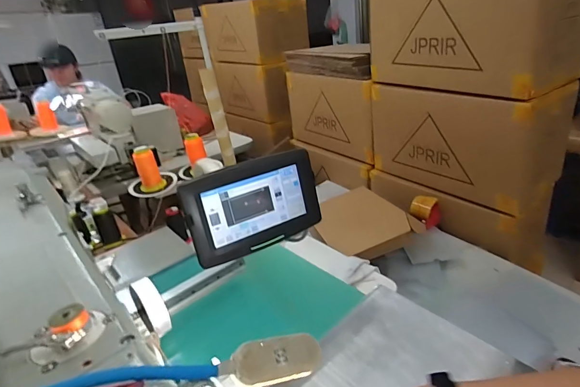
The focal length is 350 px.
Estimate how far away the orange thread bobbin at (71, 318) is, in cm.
29.5
